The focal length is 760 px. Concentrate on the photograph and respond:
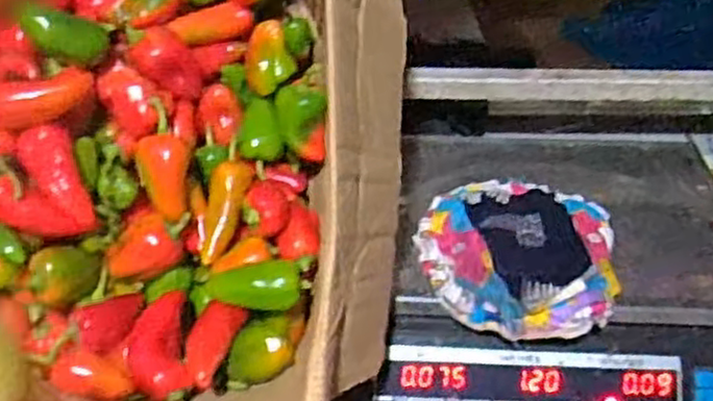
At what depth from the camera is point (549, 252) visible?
610 millimetres

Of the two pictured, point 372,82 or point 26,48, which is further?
point 26,48

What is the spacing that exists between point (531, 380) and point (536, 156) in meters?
0.25

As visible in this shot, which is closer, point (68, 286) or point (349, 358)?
point (349, 358)

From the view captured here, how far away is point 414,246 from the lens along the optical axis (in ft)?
2.06

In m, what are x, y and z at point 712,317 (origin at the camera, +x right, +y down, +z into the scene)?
(0.275, 0.089, 0.607)

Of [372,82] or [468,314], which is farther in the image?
[468,314]

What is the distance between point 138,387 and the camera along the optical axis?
0.54 m

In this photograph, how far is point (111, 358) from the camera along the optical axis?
1.796 ft

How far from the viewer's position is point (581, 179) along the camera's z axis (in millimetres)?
732

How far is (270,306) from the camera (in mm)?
538

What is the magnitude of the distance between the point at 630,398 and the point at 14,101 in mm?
511

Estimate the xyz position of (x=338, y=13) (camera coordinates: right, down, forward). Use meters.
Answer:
(-0.011, -0.107, 0.423)

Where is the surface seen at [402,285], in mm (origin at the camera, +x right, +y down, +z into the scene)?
(36, 67, 606)

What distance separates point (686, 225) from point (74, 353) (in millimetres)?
516

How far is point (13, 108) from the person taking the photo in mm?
524

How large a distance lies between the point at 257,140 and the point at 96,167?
128mm

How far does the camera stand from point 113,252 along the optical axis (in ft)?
1.88

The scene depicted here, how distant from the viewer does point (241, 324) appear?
0.55 metres

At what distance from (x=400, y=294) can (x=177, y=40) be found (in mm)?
272

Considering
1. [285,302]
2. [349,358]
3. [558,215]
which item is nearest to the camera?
[349,358]

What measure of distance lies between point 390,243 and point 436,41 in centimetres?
53.7

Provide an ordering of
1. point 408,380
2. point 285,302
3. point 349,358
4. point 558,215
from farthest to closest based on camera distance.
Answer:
1. point 558,215
2. point 408,380
3. point 285,302
4. point 349,358
